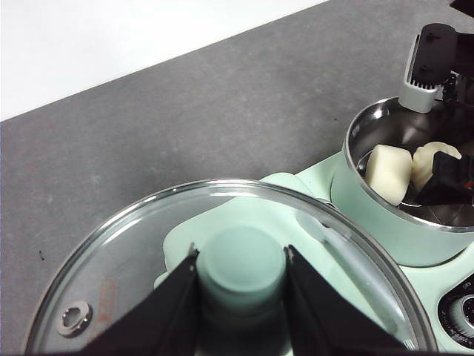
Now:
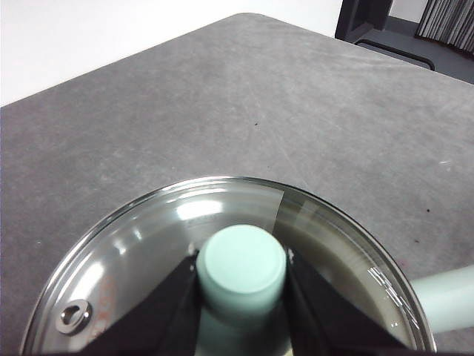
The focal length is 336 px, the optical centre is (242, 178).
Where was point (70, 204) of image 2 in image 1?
[297, 102]
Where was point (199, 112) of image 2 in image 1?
[387, 52]
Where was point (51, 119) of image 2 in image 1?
[281, 43]
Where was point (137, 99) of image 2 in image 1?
[340, 36]
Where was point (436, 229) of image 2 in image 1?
out of view
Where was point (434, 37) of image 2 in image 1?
out of view
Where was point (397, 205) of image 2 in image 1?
out of view
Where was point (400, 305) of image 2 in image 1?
moved
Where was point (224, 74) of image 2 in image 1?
[413, 22]
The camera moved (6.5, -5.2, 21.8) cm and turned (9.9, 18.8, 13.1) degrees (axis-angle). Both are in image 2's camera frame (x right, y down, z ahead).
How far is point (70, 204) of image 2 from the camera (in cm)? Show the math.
In image 1: (297, 102)
Lens distortion: small
With the camera's turn undone = (297, 102) rotated by (-9.9, -18.8, -13.1) degrees = (175, 163)
Parallax in x = 175 - 70 = 105 px
Pixels from centre = 175 - 242 = -67 px
Depth = (focal length · move right - pixels from centre · move ahead) / parallax = (336 · 6.5 - (-67) · 21.8) / 105 = (2184 - (-1460.6)) / 105 = 3644.6 / 105 = 34.7 cm
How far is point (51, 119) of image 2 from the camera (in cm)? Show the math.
In image 1: (281, 43)
Lens distortion: small
With the camera's turn undone = (281, 43) rotated by (-9.9, -18.8, -13.1) degrees = (146, 111)
Parallax in x = 146 - 51 = 95 px
Pixels from centre = 146 - 242 = -96 px
Depth = (focal length · move right - pixels from centre · move ahead) / parallax = (336 · 6.5 - (-96) · 21.8) / 95 = (2184 - (-2092.8)) / 95 = 4276.8 / 95 = 45.0 cm
